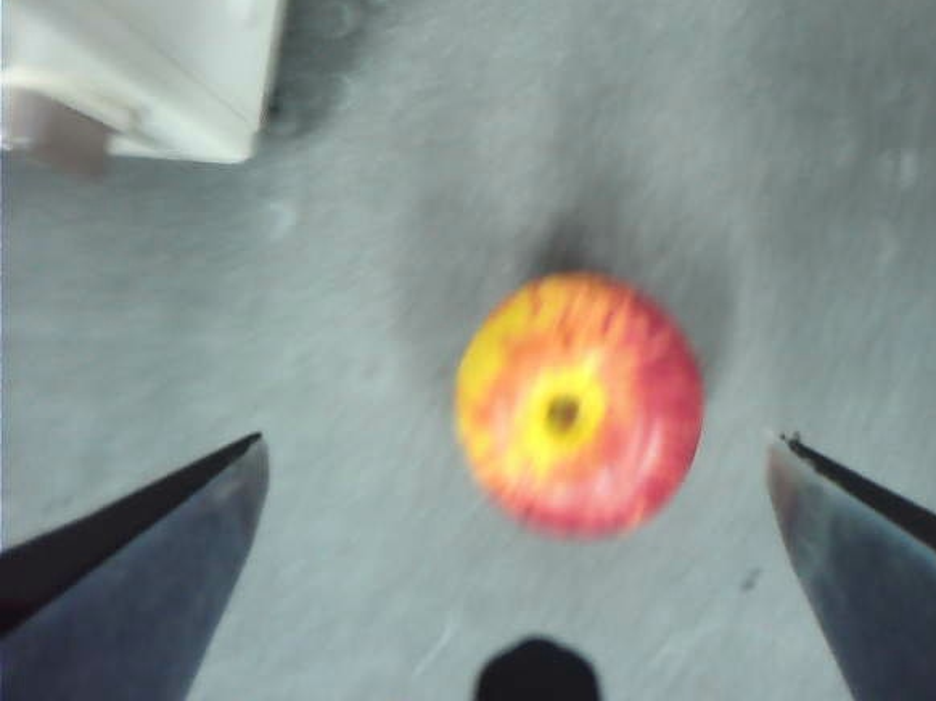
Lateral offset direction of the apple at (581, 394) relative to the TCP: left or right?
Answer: right
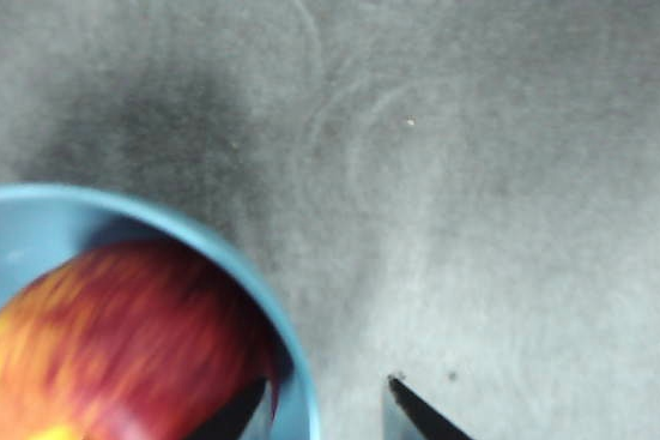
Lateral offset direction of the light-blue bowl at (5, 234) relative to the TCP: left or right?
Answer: left
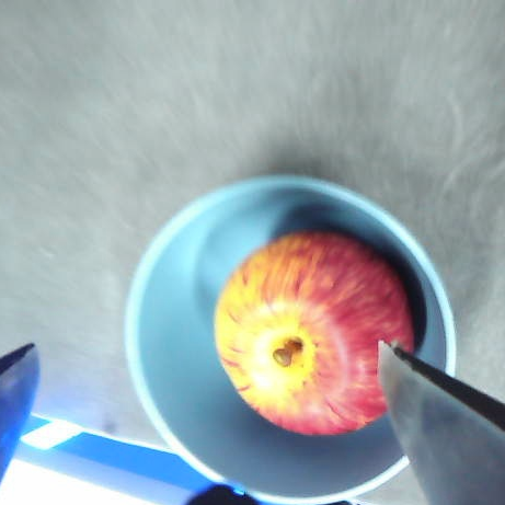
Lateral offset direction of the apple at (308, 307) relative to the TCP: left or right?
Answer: right
